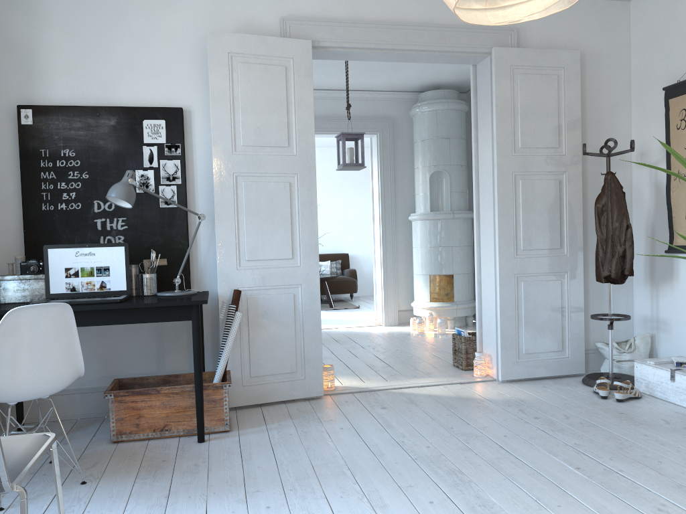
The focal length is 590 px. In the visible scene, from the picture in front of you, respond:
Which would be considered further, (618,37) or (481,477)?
(618,37)

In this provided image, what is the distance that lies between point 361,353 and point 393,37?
281 centimetres

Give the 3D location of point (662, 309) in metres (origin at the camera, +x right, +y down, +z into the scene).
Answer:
(2.26, 0.30, 4.21)

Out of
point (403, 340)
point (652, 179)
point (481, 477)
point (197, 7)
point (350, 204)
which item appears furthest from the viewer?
point (350, 204)

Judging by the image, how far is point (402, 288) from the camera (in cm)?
728

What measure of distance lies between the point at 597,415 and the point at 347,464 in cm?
156

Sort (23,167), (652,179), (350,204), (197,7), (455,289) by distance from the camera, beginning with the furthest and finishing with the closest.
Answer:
(350,204) → (455,289) → (652,179) → (197,7) → (23,167)

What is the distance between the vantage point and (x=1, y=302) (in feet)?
10.6

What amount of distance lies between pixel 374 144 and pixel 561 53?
10.6ft

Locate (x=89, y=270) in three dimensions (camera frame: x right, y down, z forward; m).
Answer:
(-1.42, 0.01, 3.32)

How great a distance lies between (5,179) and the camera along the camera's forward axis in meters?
3.56

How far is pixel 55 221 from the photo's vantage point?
3575mm

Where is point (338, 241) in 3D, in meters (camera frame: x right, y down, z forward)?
(-0.08, -0.49, 11.15)

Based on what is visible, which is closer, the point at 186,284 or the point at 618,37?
the point at 186,284

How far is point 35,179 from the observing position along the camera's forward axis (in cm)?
354

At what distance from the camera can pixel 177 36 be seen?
3.74 m

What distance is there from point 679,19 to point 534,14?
313cm

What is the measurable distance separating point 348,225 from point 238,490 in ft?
29.1

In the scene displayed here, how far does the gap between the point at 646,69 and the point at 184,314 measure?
3.63m

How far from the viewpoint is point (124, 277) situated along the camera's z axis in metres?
3.36

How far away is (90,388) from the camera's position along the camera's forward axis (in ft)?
12.1

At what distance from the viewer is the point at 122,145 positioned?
3.64m

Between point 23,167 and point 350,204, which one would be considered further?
point 350,204
